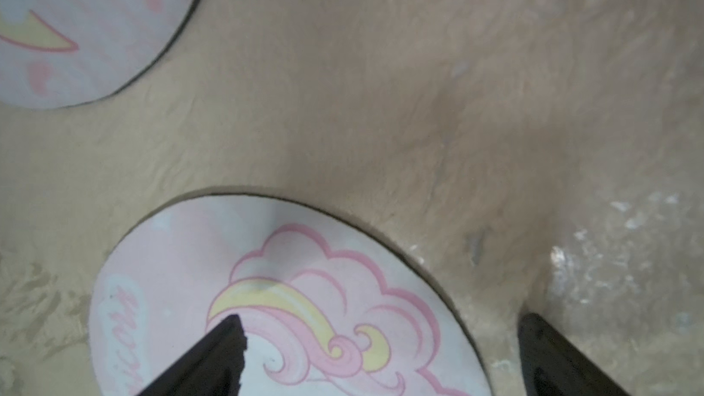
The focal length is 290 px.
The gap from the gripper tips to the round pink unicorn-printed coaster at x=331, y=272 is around 0.028 m.
